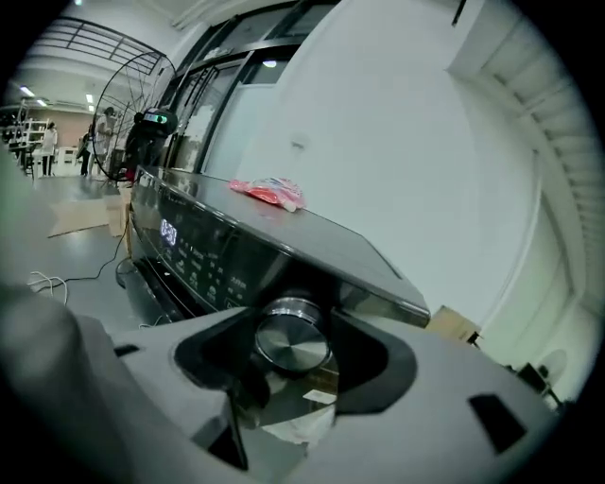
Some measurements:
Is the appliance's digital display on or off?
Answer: The display is on, with its digits lit.
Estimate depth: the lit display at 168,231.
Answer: Estimated at 13.3 centimeters.
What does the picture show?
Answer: A fisheye view shows a gripper at the round knob of a dark appliance with a crumpled item on top, in a large room with people in the background.
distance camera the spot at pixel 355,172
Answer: Around 73.2 centimeters.
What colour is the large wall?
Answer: The large wall is white.
